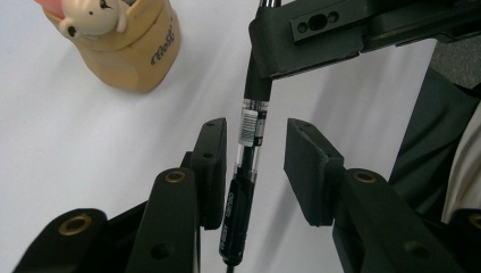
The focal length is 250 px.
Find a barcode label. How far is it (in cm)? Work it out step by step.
Location: (250, 115)
Opposite edges: (247, 146), (250, 111)
Apparent size = √((250 − 247)² + (146 − 111)²) = 35 px
True size ≈ 1.6 cm
Depth = focal length × true size ÷ apparent size = 250 × 1.6 ÷ 35 = 11.4 cm
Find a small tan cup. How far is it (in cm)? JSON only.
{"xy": [129, 57], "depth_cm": 16.8}
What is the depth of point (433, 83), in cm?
26.3
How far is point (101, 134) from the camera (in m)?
0.21
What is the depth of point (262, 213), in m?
0.19
